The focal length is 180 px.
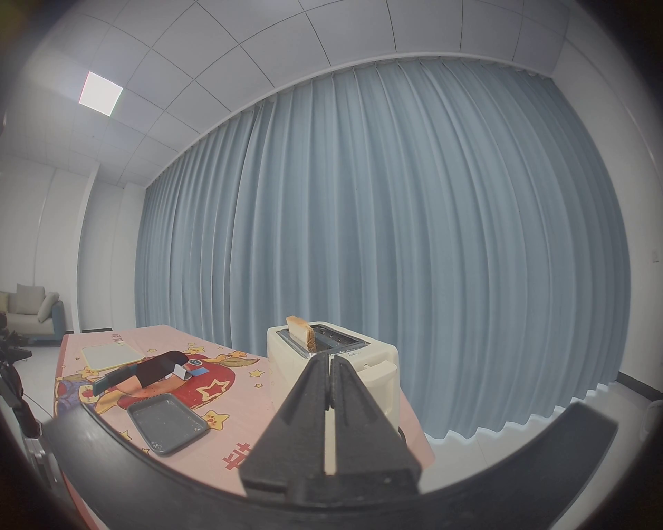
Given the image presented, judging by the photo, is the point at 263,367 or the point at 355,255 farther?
the point at 355,255

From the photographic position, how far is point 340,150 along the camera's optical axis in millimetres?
1092

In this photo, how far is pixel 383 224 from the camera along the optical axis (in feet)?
3.153

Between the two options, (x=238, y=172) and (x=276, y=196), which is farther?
(x=238, y=172)

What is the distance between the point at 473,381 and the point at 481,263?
657mm

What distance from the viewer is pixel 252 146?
1.355 metres

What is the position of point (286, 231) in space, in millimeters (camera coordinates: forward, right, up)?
(1142, -293, 216)

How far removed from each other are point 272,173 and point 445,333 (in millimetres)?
1570

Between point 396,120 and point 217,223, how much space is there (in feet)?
5.253

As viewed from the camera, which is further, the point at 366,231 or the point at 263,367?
the point at 366,231

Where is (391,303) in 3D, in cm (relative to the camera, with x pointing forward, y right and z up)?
(93.0, 32.5, -21.2)

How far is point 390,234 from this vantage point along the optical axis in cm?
96.8

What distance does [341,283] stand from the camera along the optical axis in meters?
0.991

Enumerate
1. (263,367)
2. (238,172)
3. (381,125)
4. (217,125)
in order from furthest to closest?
(217,125) > (238,172) > (381,125) > (263,367)

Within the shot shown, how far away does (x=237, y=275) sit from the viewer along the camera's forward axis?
1.226 m

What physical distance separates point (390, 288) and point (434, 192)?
60.1 cm

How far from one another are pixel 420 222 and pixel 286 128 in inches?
51.18

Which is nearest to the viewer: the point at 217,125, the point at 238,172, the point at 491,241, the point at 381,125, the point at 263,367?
the point at 263,367

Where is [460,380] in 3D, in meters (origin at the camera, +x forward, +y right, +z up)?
(0.742, 0.709, -0.633)

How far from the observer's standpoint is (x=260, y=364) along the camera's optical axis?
1.513 feet

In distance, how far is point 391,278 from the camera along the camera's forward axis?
3.096 ft

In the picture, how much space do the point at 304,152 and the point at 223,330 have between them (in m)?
1.468

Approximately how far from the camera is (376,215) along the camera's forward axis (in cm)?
95.6
